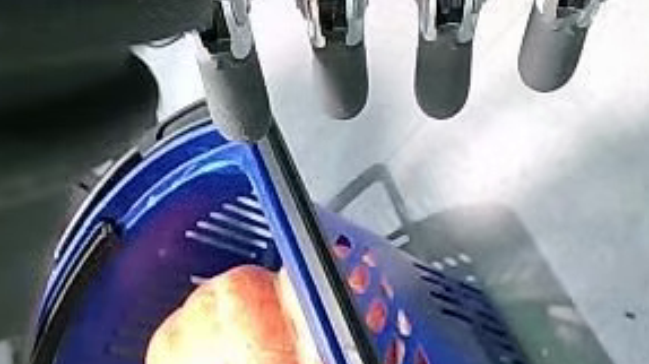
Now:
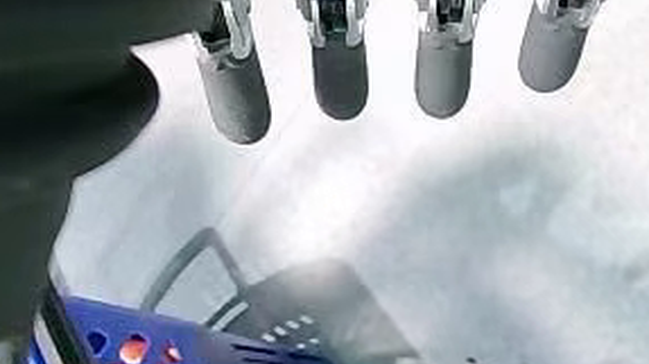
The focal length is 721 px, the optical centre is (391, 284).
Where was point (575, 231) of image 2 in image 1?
out of view
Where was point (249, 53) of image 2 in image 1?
on the gripper
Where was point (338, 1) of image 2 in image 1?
on the gripper
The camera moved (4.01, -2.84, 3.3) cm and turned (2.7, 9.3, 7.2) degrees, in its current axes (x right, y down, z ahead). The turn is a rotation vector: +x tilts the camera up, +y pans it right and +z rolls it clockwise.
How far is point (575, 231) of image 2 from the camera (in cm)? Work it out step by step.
Same point in image 1: out of view, so can't triangulate
Depth by eye ≈ 59.5 cm
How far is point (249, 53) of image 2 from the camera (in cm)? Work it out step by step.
Same point in image 1: it moves with the camera, so can't triangulate
Depth by eye ≈ 15.0 cm
